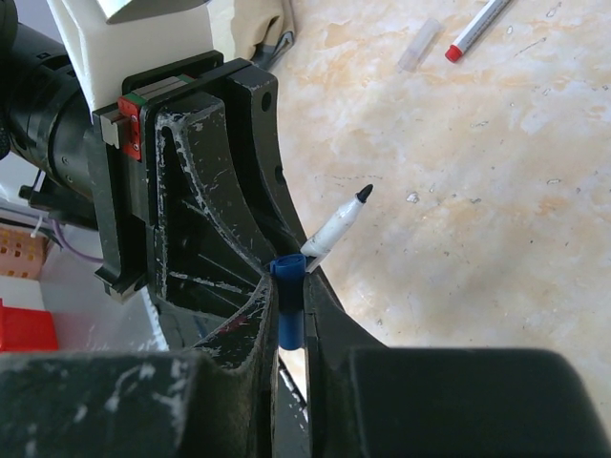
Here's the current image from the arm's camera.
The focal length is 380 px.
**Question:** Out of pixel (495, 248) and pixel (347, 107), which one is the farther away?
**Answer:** Pixel (347, 107)

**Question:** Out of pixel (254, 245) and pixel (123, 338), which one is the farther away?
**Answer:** Pixel (123, 338)

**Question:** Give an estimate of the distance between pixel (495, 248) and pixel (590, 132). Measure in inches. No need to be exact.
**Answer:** Approx. 3 inches

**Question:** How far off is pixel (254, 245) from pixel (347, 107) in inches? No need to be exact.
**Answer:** Approx. 9 inches

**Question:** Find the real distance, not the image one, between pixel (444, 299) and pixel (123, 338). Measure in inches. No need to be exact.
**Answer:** Approx. 16 inches

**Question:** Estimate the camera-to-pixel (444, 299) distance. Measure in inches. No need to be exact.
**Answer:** Approx. 9 inches

